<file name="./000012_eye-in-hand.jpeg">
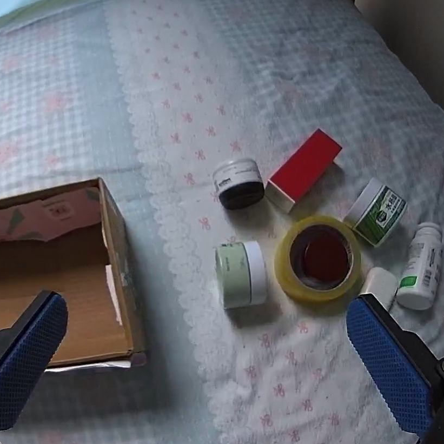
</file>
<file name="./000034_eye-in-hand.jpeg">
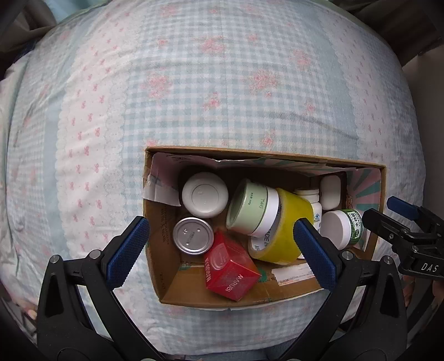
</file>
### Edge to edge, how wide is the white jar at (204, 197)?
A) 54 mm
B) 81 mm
A

